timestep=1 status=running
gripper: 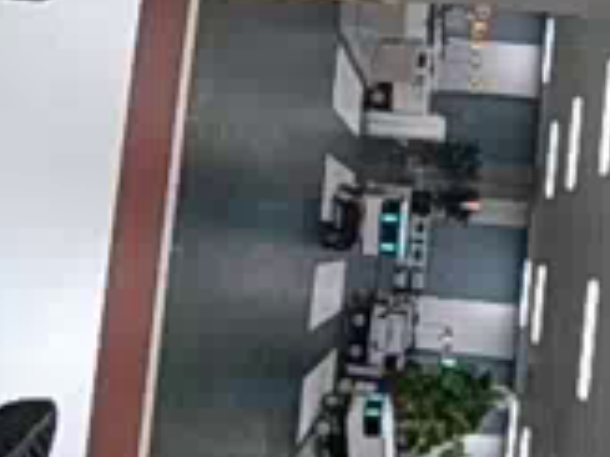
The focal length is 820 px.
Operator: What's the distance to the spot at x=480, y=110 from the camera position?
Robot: 37.0 ft
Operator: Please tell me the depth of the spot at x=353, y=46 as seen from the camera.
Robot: 24.7 ft
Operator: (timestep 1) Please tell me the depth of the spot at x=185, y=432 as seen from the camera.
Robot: 12.4 ft
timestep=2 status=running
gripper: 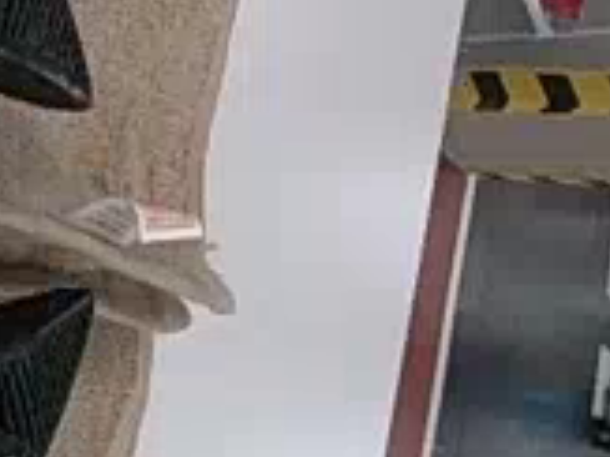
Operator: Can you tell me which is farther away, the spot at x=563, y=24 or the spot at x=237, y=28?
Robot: The spot at x=563, y=24
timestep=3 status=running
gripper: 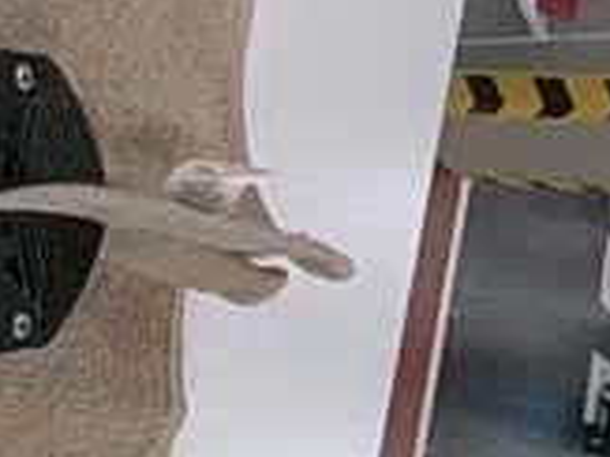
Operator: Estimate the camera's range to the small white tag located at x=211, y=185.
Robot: 0.8 ft
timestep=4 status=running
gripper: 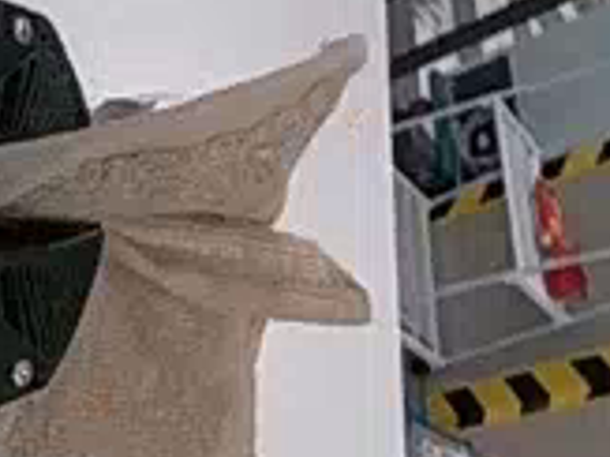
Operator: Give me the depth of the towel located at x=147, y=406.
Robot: 1.0 ft
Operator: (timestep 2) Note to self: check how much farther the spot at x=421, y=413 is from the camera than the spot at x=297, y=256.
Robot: 8.3 ft
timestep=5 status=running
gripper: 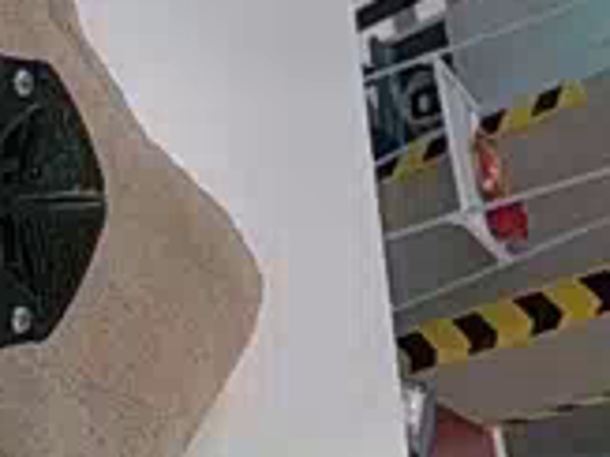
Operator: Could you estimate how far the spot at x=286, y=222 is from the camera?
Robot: 1.6 ft
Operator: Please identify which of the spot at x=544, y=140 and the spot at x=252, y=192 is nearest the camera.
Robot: The spot at x=252, y=192
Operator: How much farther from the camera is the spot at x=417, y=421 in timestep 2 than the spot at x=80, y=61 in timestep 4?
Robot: 8.3 ft
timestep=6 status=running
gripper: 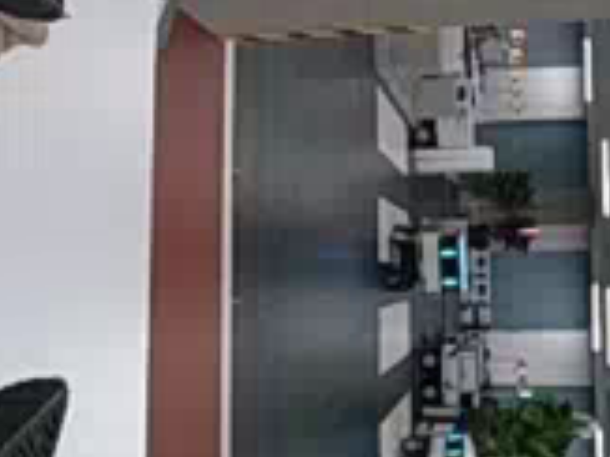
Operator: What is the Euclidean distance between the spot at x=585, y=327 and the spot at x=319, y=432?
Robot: 27.6 ft
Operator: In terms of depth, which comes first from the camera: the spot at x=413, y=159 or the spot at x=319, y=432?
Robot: The spot at x=319, y=432
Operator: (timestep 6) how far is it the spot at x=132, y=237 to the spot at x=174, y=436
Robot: 7.9 ft
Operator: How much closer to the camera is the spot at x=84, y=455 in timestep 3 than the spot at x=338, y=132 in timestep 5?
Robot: 1.1 ft
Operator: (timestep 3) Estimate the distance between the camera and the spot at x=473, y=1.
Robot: 7.1 ft
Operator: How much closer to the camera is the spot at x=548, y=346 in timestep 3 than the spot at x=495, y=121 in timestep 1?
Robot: 21.4 ft
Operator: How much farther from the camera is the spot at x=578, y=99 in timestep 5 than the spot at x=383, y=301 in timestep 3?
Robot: 6.2 ft
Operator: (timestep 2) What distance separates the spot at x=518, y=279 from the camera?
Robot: 12.8 ft
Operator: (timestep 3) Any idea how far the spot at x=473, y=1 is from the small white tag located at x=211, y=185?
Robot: 6.7 ft
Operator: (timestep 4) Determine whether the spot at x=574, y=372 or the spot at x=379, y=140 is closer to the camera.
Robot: The spot at x=379, y=140
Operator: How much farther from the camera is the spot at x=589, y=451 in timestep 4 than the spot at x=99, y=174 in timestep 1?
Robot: 5.9 ft
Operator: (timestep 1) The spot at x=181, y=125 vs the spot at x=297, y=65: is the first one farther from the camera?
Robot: Nope
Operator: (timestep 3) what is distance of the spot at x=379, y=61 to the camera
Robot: 1.4 ft
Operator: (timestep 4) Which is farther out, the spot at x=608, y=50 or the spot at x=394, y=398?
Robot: The spot at x=608, y=50
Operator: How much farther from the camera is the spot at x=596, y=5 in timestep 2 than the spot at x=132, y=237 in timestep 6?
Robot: 4.8 ft
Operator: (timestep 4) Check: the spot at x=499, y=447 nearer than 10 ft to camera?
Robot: Yep
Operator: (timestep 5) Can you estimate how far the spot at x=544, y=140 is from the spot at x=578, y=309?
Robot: 1.8 ft
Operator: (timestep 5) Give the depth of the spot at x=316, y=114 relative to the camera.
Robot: 1.8 ft
